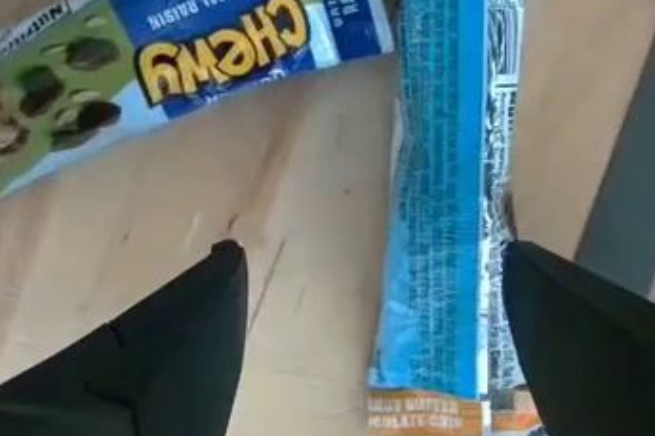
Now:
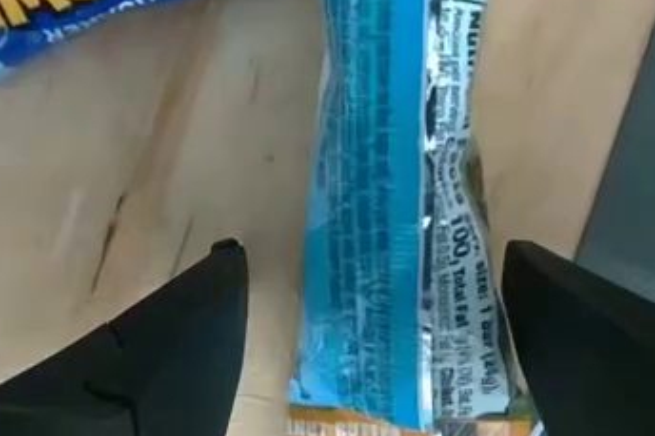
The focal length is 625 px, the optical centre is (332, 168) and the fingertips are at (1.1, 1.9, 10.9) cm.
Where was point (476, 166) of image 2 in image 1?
[510, 202]
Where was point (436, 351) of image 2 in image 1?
[489, 338]
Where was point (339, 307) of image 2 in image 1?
[416, 309]
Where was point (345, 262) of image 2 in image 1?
[421, 275]
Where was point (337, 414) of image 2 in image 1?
[407, 392]
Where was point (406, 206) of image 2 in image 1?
[470, 234]
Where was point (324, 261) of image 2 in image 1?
[404, 274]
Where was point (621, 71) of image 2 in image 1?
[606, 136]
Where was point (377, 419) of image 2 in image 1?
[441, 393]
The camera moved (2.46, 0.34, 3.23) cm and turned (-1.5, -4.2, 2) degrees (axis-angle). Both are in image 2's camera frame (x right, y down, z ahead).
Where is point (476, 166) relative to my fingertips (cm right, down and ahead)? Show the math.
Match in image 1: (510, 202)
Lens distortion: small
With the camera's turn undone = (510, 202) rotated by (1.5, 4.2, -2) degrees = (561, 179)
Disparity in x = 561 - 476 = 85 px
Pixels from centre = 561 - 332 = 229 px
Depth = (focal length * move right - pixels from centre * move ahead) / disparity = (625 * 2.46 - 229 * 3.23) / 85 = (1537.5 - 739.67) / 85 = 797.83 / 85 = 9.4 cm
Right of the camera = (x - centre x) * depth / focal length = (476 - 332) * 9.4 / 625 = 2.2 cm
Down from the camera = (y - centre y) * depth / focal length = (166 - 168) * 9.4 / 625 = 0.0 cm
Offset = (right, down, depth) - fingertips = (2.2, 0.0, 9.4) - (1.1, 1.9, 10.9) = (1.1, -1.9, -1.5) cm
Between the fingers? no
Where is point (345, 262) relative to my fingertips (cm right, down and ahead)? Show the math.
Match in image 1: (421, 275)
Lens distortion: small
With the camera's turn undone = (421, 275) rotated by (1.5, 4.2, -2) degrees = (471, 256)
Disparity in x = 471 - 345 = 126 px
Pixels from centre = 471 - 332 = 139 px
Depth = (focal length * move right - pixels from centre * move ahead) / disparity = (625 * 2.46 - 139 * 3.23) / 126 = (1537.5 - 448.97) / 126 = 1088.53 / 126 = 8.6 cm
Right of the camera = (x - centre x) * depth / focal length = (345 - 332) * 8.6 / 625 = 0.2 cm
Down from the camera = (y - centre y) * depth / focal length = (262 - 168) * 8.6 / 625 = 1.3 cm
Offset = (right, down, depth) - fingertips = (0.2, 1.3, 8.6) - (1.1, 1.9, 10.9) = (-0.9, -0.6, -2.3) cm
Between the fingers? maybe
